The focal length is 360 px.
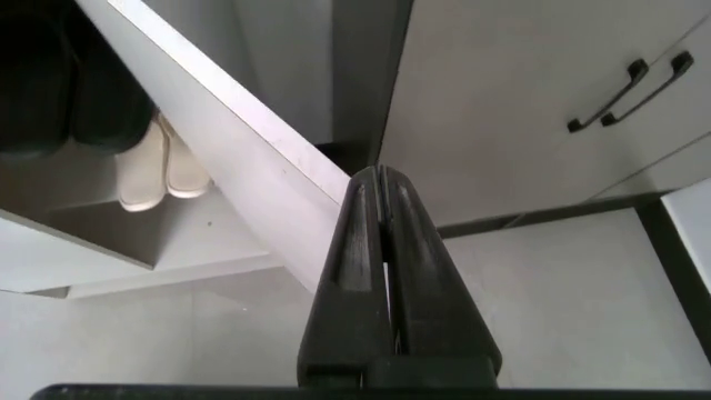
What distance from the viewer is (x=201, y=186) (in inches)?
23.40

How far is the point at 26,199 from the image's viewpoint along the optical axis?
0.57 metres

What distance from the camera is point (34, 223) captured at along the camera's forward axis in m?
0.49

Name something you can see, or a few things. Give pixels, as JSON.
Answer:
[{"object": "open door", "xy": [244, 145]}]

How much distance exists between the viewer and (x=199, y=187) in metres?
0.59

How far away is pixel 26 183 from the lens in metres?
0.57
